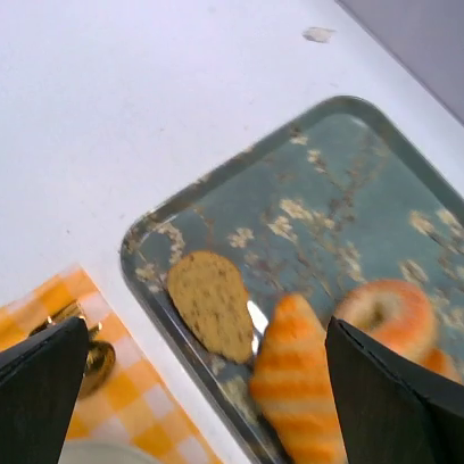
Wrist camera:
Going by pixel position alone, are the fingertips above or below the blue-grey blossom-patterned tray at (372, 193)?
below
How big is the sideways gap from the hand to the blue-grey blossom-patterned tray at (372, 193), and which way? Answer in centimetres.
15 right
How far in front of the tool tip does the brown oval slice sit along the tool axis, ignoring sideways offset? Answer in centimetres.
15
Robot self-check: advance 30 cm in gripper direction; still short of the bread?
no
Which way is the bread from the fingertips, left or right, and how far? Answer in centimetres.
14 right
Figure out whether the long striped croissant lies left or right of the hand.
right
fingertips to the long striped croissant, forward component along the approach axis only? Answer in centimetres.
6
